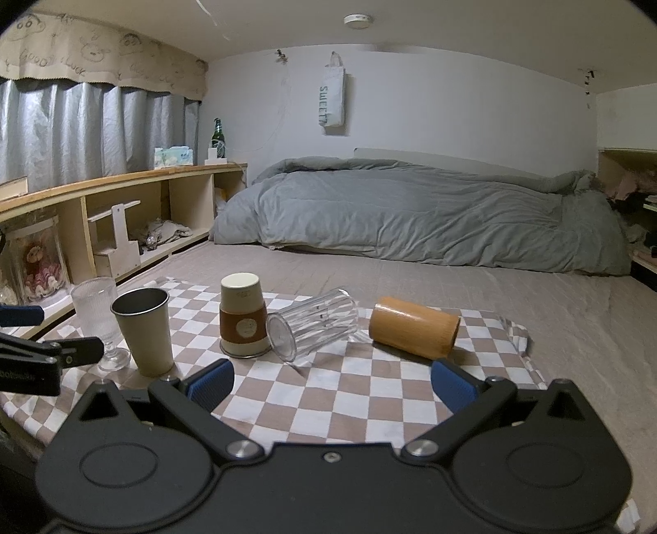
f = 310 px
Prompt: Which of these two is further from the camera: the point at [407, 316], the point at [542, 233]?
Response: The point at [542, 233]

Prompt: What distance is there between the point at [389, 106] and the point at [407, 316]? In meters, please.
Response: 1.280 m

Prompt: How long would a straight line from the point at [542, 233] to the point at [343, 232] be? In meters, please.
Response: 0.830 m

